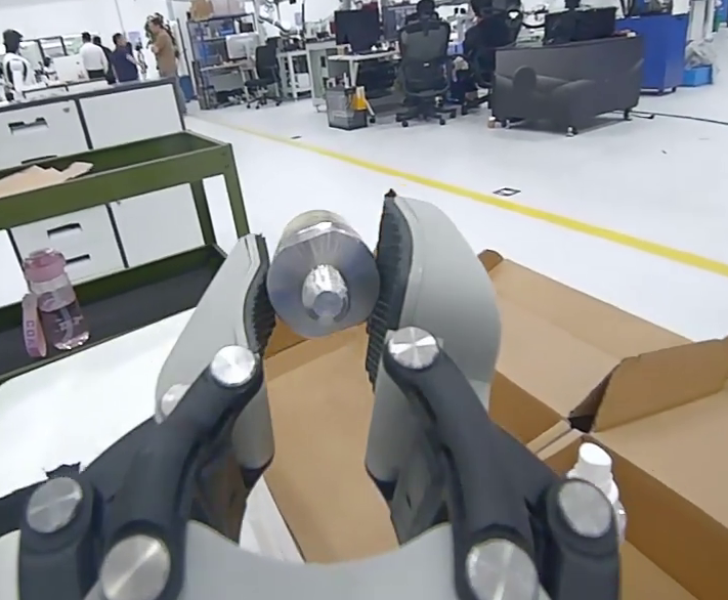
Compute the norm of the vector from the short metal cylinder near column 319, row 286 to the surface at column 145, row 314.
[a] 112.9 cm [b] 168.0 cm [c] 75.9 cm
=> a
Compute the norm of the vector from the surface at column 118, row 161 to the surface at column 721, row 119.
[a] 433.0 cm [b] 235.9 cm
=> a
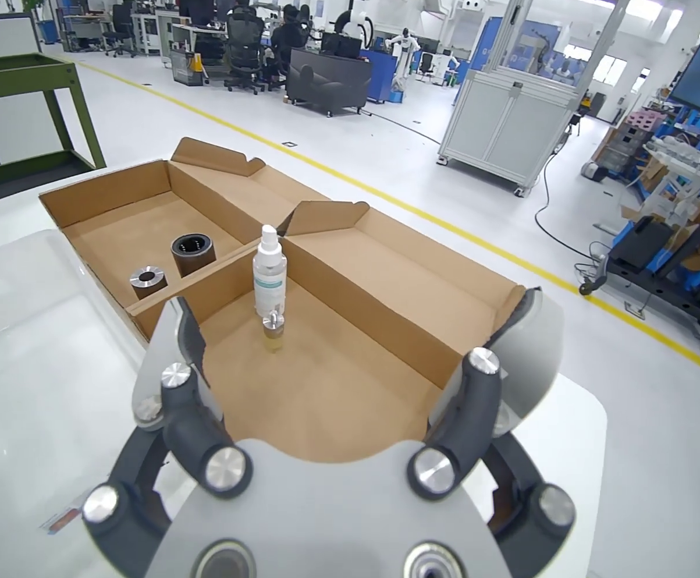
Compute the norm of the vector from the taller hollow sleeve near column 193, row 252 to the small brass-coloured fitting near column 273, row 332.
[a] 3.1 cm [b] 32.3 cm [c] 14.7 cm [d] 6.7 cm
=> c
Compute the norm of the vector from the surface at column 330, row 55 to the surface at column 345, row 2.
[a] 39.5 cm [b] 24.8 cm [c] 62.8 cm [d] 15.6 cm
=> c
